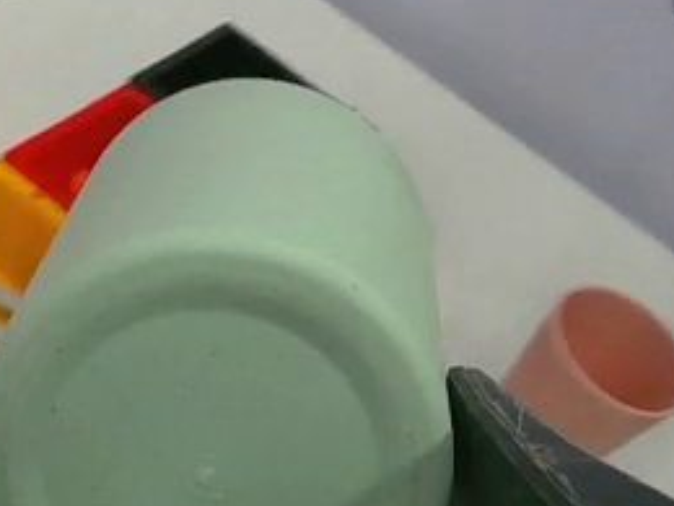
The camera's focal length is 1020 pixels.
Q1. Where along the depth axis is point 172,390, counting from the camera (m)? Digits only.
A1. 0.122

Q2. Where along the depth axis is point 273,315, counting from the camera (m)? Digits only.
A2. 0.121

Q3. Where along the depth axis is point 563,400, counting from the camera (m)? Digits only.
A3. 0.568

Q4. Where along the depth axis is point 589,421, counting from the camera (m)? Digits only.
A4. 0.564

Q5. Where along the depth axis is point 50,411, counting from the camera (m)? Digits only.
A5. 0.121

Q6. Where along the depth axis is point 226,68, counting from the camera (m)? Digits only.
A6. 0.775

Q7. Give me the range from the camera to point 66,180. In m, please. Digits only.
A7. 0.665

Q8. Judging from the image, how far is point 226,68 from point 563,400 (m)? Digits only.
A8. 0.367

